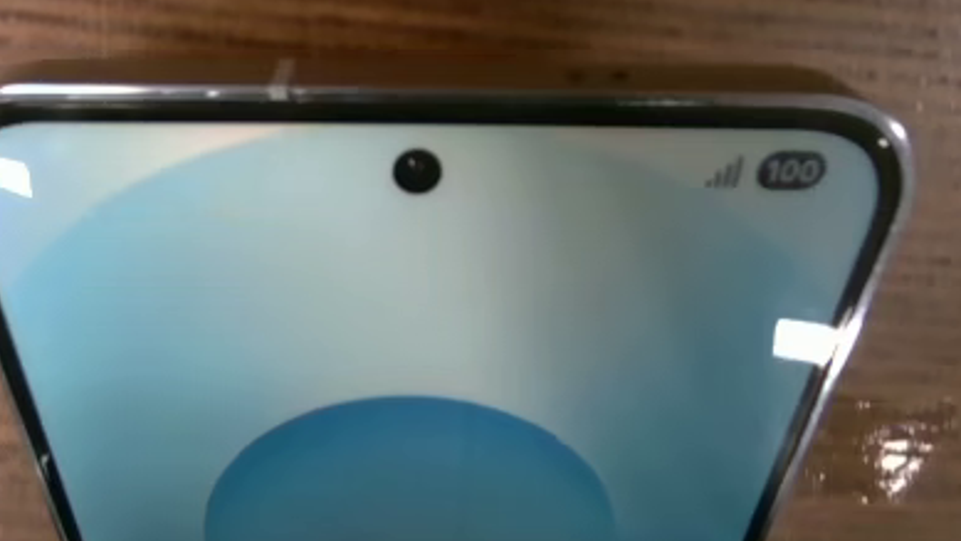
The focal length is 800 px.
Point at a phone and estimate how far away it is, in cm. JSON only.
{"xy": [423, 312], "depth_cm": 6.5}
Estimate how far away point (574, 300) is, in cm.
6.5
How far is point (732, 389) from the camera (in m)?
0.070
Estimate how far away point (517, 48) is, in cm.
7.8
